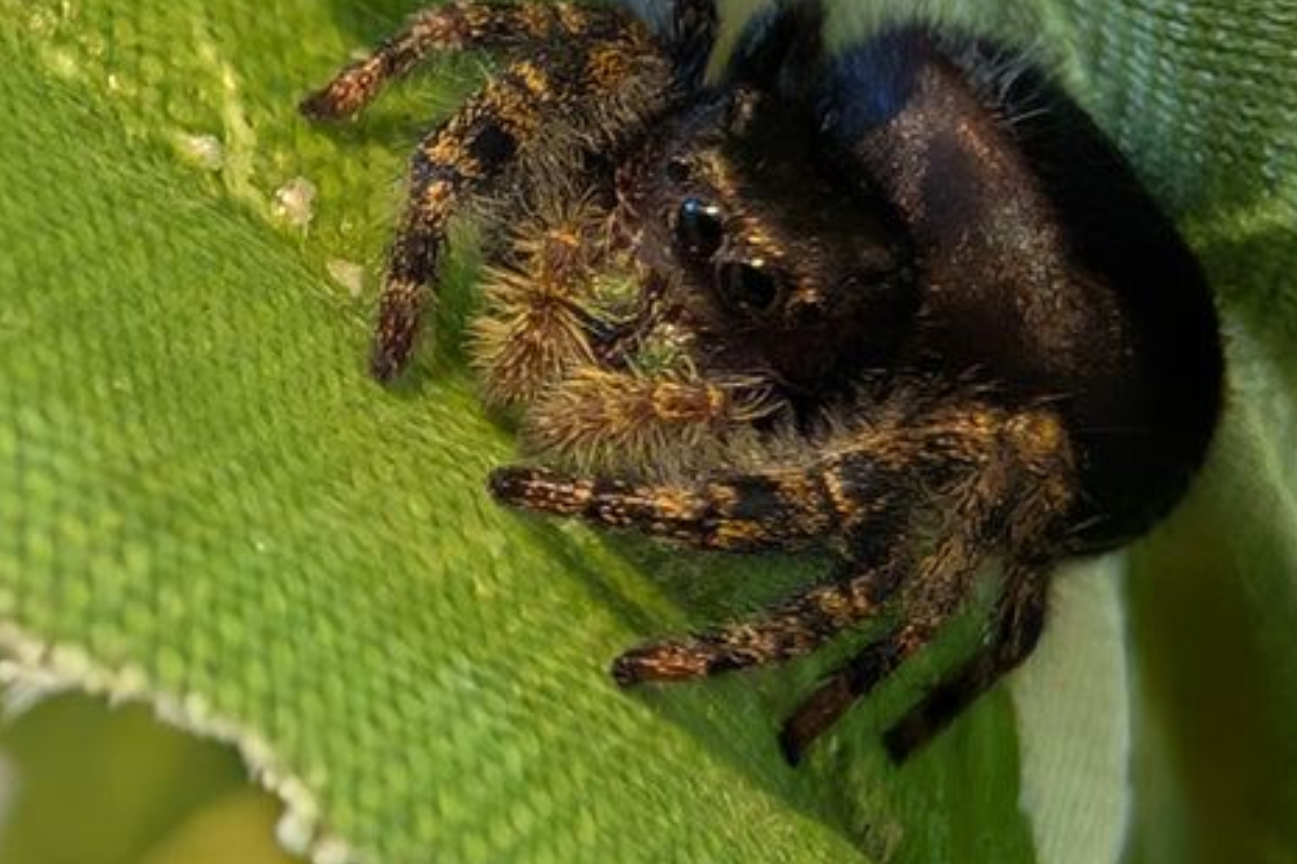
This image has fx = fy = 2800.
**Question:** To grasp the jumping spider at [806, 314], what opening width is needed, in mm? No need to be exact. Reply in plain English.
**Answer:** The real-world width of the jumping spider at [806, 314] is close to 10 millimetres.

